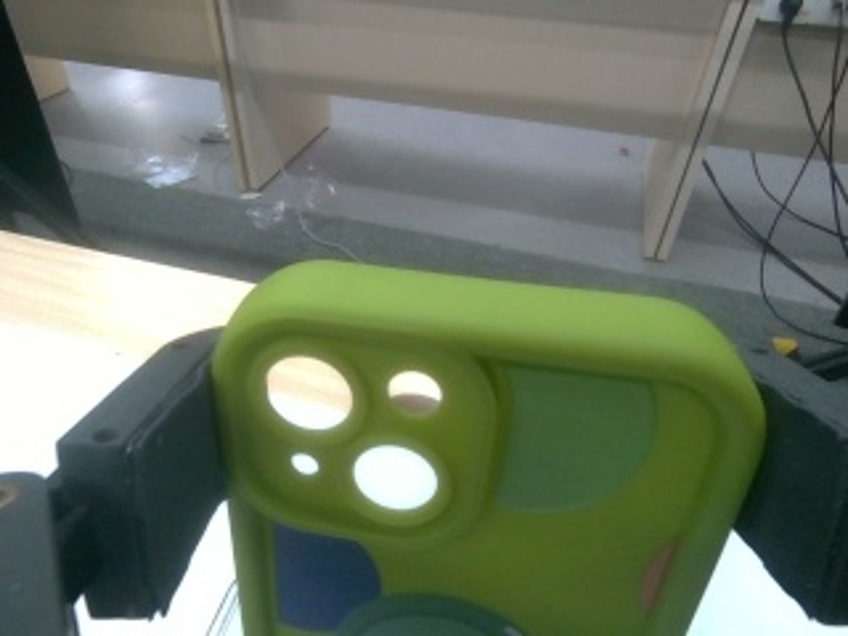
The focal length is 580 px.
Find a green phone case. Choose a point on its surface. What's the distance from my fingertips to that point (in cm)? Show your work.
Where the fingertips would meet: at (450, 352), depth ≈ 11.2 cm
Green phone case: at (494, 475), depth ≈ 8.4 cm
Ahead = object depth - fingertip depth = 8.4 - 11.2 = -2.8 cm
Right of the fingertips ≈ 0.4 cm
Down from the fingertips ≈ 1.6 cm
Distance = √(ahead² + right² + down²) = √((-2.8)² + 0.4² + 1.6²) = 3.2 cm
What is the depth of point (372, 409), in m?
0.083
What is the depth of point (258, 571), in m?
0.095
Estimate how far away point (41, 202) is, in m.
1.299
